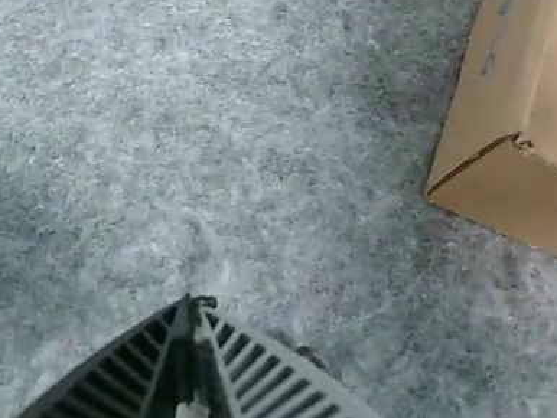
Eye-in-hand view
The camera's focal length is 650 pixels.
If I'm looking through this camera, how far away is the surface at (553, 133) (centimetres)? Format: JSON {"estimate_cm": 22.6}
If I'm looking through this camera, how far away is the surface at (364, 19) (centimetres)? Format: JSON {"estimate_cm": 22.4}
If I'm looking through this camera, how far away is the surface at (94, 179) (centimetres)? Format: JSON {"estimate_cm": 18.5}
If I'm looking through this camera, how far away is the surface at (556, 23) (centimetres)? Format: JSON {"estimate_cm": 24.1}
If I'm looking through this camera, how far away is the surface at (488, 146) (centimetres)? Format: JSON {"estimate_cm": 17.1}
